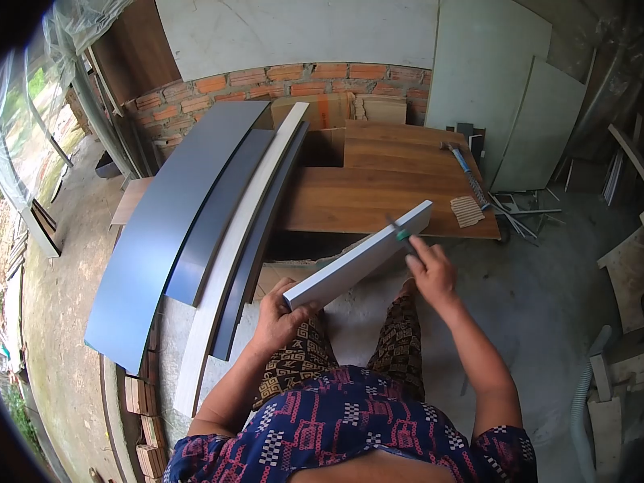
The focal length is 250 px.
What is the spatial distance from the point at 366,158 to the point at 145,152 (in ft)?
4.247

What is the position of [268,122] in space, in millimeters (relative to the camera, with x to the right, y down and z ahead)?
(-270, -569, 1075)

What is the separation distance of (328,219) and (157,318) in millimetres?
1095

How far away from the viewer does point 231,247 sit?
0.514 m

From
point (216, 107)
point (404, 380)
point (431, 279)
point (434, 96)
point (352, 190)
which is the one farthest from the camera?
point (434, 96)

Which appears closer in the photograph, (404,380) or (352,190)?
(404,380)

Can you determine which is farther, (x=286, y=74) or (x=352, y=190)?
(x=286, y=74)

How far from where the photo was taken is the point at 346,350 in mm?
987

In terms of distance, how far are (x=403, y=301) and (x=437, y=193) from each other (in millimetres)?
502

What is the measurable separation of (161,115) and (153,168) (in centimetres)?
32.9

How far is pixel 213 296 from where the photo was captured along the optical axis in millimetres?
468

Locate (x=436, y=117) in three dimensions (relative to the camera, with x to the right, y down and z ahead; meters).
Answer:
(0.533, -0.583, 0.967)

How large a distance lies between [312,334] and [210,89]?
1.145m

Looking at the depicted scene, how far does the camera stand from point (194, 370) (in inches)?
15.30

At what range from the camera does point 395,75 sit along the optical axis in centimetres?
96.2

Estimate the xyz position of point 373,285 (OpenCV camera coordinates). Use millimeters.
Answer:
(239, 207, 1129)

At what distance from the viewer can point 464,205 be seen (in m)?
0.620

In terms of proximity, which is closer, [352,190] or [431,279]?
[431,279]

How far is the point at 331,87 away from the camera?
100.2cm

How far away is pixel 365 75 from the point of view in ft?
3.216

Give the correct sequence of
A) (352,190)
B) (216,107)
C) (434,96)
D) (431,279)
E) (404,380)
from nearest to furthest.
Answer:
(431,279)
(404,380)
(352,190)
(216,107)
(434,96)

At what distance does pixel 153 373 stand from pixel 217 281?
931mm

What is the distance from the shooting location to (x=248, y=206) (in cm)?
56.8
